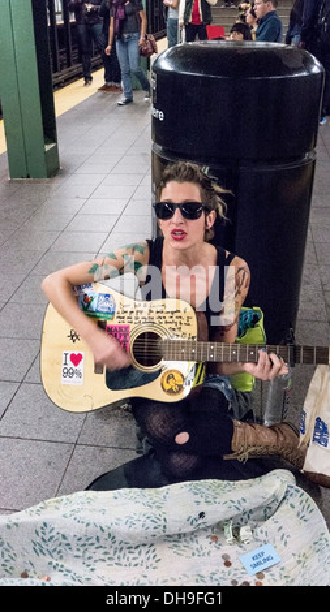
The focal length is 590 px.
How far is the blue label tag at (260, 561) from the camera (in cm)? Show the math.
Endpoints: (243, 568), (276, 551)
Physical span ≈ 11.6 cm
Span in pixels = √((276 - 243)² + (568 - 551)²) = 37 px
Distance = focal length × physical span / span in pixels = 590 × 11.6 / 37 = 185.0 cm
